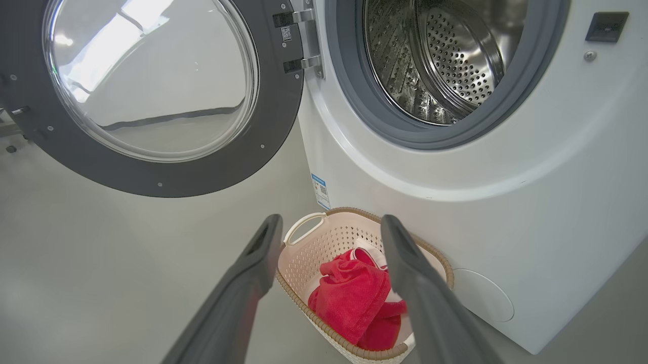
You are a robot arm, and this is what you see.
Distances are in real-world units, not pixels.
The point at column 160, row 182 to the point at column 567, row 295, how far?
Roughly 60.4 cm in a straight line.
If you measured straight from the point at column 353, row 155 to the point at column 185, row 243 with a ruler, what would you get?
Best guess: 54.5 cm.
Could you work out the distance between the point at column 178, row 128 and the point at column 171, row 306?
roughly 39.8 cm
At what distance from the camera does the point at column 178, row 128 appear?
The camera is 40.6 cm from the point at column 178, row 128.
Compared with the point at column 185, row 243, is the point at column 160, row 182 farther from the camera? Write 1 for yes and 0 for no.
0
